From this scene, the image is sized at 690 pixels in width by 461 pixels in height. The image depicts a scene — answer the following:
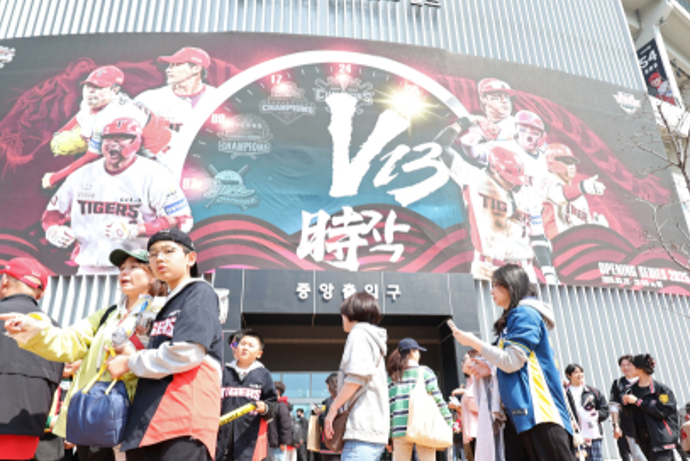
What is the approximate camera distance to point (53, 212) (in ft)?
43.9

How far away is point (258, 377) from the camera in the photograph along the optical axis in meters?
4.45

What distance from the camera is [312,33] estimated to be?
16891 millimetres

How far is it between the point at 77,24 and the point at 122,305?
16.9 metres

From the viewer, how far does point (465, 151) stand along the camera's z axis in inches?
605

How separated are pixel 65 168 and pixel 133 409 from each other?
13.7 m

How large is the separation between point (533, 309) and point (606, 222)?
45.1ft

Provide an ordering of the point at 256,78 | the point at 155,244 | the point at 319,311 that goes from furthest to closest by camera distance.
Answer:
the point at 256,78, the point at 319,311, the point at 155,244

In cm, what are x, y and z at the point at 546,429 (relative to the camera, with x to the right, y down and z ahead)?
(115, 114, 291)

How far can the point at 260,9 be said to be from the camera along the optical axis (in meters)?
17.1

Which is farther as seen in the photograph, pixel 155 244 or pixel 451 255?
pixel 451 255

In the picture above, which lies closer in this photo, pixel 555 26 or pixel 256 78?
pixel 256 78

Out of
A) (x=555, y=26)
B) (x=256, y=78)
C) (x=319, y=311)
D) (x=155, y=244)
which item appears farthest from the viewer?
(x=555, y=26)

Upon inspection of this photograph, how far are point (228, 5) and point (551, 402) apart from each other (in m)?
16.8

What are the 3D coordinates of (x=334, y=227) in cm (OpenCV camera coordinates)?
(-26, -3, 1363)

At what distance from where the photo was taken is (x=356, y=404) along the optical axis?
3173 millimetres

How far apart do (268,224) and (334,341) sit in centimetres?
460

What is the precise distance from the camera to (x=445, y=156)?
15.1 meters

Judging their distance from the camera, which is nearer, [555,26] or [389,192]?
[389,192]

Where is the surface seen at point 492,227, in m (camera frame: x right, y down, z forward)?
(4.04, -0.03, 14.49)

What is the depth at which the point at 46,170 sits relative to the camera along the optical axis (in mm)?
14000

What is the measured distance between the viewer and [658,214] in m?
15.9

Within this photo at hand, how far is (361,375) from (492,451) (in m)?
1.17
